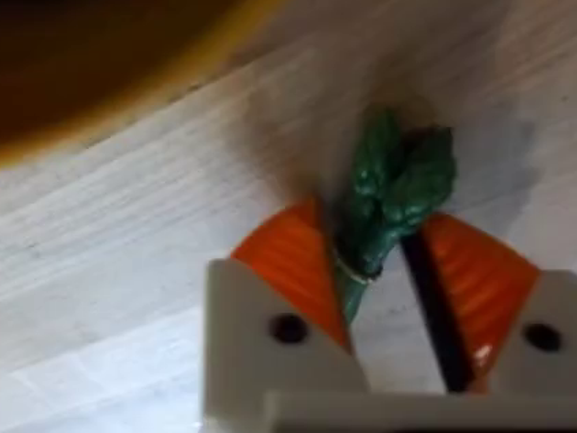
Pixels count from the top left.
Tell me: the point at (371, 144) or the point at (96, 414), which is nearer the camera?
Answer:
Of the point at (371, 144) and the point at (96, 414), the camera is closer to the point at (371, 144).
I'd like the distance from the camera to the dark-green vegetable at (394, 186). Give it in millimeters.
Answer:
Looking through the camera, the dark-green vegetable at (394, 186) is about 188 mm away.
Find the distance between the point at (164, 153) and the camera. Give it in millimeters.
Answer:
The distance between the lens and the point at (164, 153) is 181 mm.
